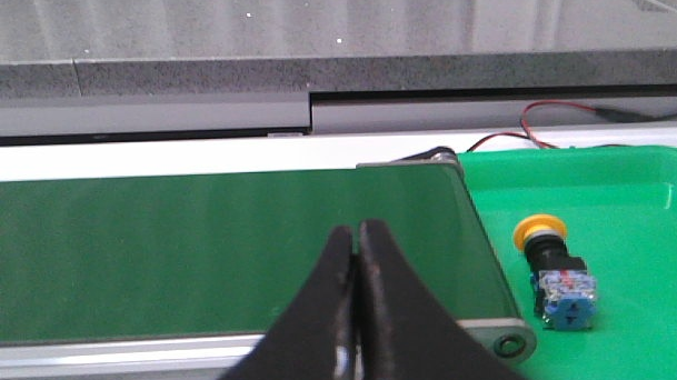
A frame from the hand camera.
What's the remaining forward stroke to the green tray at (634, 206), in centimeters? Around 31.7 cm
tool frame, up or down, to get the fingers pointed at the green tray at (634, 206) Down
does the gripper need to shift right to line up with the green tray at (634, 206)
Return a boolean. True
